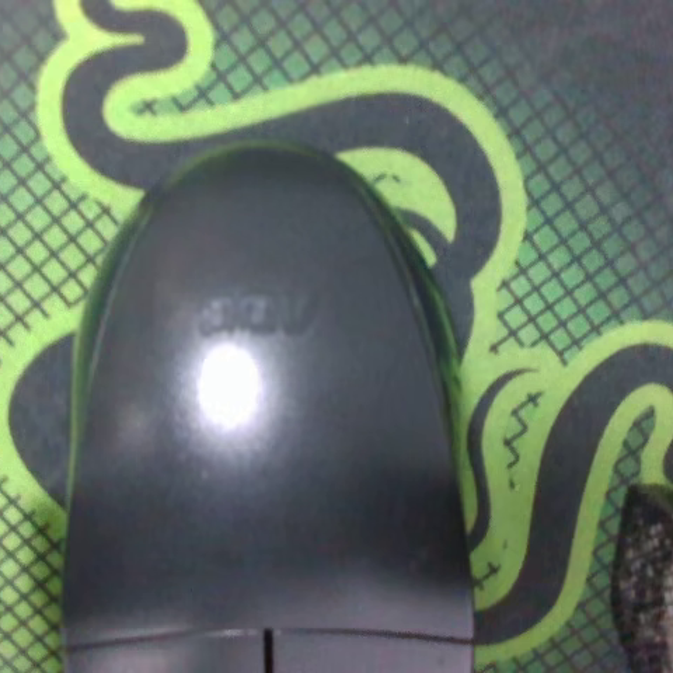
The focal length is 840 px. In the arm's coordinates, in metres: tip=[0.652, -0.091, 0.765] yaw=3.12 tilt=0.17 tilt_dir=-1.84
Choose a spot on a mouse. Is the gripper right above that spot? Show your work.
Mouse: pixel (264, 421)
Spot straight below the gripper: (301, 558)
Offset right in the picture: about -0.006 m
Offset up in the picture: about 0.025 m
Picture right, in the arm's axes = (cos(yaw), sin(yaw)) = (cos(3.12), sin(3.12)) = (-1.000, 0.022)
Picture up, in the arm's axes = (-sin(yaw), cos(yaw)) = (-0.022, -1.000)
Move = offset right * picture right + offset up * picture up = -0.006 * (-1.000, 0.022) + 0.025 * (-0.022, -1.000) = (0.005, -0.025) m
New position = tip + move = (0.652, -0.091) + (0.005, -0.025) = (0.657, -0.116) m
Distance to move = sqrt(0.005^2 + (-0.025)^2) = 0.025 m
Lined up (within 0.02 m)? 0.025 >= 0.02, so no
